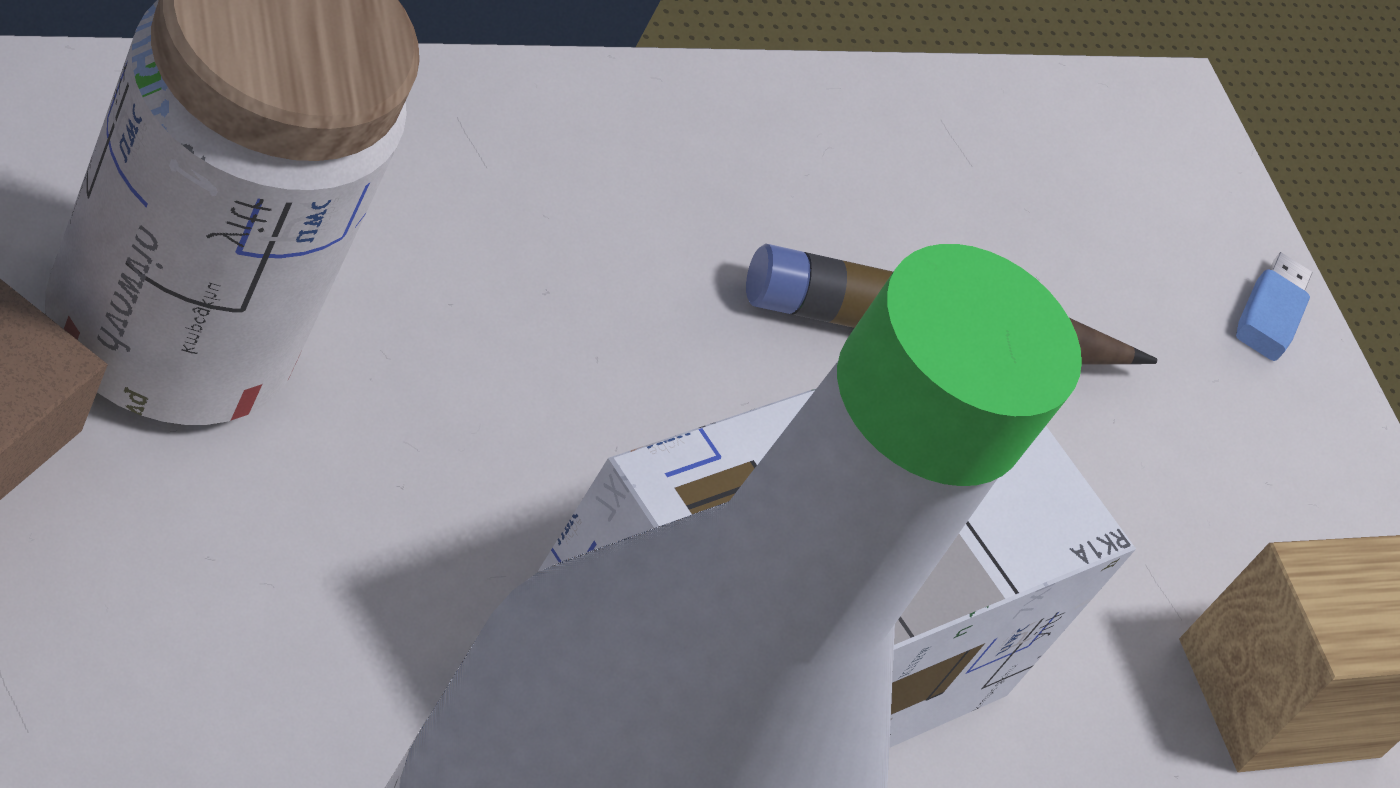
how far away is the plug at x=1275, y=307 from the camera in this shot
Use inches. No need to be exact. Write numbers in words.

thirty-five inches

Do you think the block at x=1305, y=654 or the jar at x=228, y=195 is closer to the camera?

the jar

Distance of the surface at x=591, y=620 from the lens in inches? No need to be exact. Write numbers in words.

eighteen inches

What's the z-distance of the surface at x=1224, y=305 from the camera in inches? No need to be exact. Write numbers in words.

thirty-six inches

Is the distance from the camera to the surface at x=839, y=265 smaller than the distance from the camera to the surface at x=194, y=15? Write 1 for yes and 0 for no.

0

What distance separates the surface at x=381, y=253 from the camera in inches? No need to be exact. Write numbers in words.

thirty-one inches

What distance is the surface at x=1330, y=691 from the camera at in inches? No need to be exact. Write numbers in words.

thirty inches

